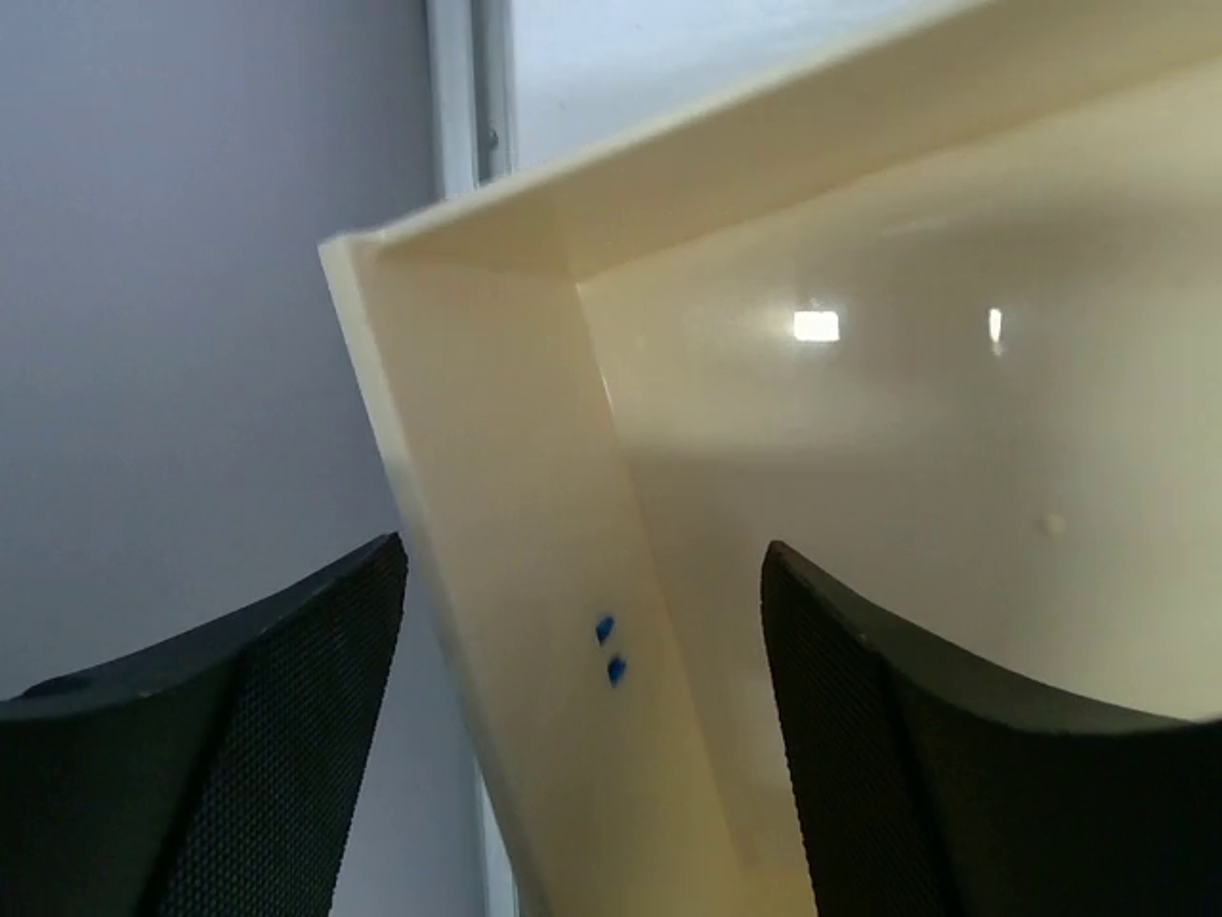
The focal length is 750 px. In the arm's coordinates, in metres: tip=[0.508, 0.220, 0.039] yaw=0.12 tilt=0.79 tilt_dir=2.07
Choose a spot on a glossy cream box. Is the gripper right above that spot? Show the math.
Glossy cream box: at (917, 480)
Where the gripper would land: (578, 552)
Gap right in the image ≈ 0.062 m
Gap up in the image ≈ 0.015 m
Image right, in the arm's axes = (cos(yaw), sin(yaw)) = (cos(0.12), sin(0.12)) = (0.993, 0.120)
Image up, in the arm's axes = (-sin(yaw), cos(yaw)) = (-0.120, 0.993)
Move = gap right * image right + gap up * image up = 0.062 * (0.993, 0.120) + 0.015 * (-0.120, 0.993) = (0.060, 0.022) m
Goal = tip + move = (0.508, 0.220) + (0.060, 0.022) = (0.568, 0.242) m
Distance to move = sqrt(0.060^2 + 0.022^2) = 0.064 m
Lined up (within 0.02 m)? 0.064 >= 0.02, so no
